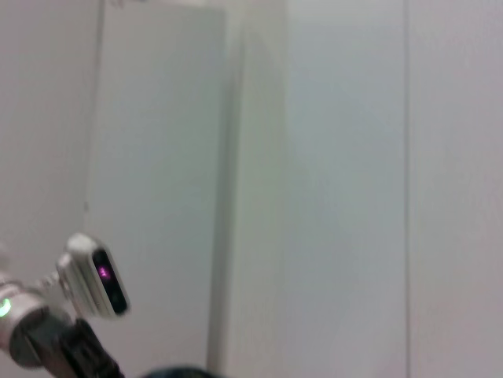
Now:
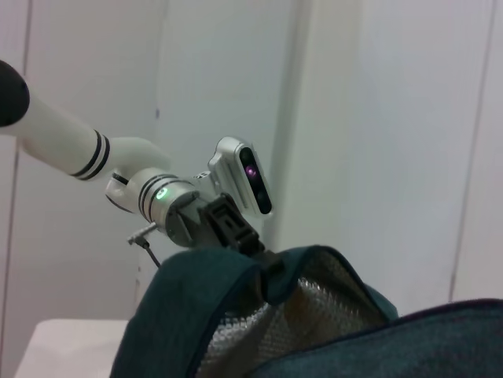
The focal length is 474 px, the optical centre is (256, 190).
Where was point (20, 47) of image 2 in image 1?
out of view
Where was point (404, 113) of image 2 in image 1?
[337, 198]
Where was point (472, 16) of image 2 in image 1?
[392, 96]
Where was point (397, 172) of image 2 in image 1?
[337, 263]
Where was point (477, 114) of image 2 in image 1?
[409, 197]
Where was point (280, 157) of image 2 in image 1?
[221, 250]
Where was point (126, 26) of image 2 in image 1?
[52, 123]
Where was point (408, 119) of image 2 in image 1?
[341, 205]
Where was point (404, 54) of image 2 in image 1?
[330, 139]
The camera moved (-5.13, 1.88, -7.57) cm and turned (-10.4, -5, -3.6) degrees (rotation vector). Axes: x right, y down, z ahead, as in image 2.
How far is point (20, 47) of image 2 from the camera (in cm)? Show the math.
Match in image 1: out of view, so can't triangulate
Depth by eye ≈ 133.8 cm
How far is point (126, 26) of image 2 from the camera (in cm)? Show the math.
Match in image 1: (52, 123)
Lens distortion: small
Corrected for the turn = (52, 123) rotated by (10.4, 5, 3.6) degrees = (99, 24)
Shift in x = 99 − 126 = -27 px
Pixels from centre = 99 − 256 = -157 px
Depth = (focal length × move right − pixels from centre × move ahead) / shift = (474 × (-5.13) − (-157) × (-7.57)) / (-27) = (-2431.62 − 1188.49) / (-27) = -3620.11 / (-27) = 134.1 cm
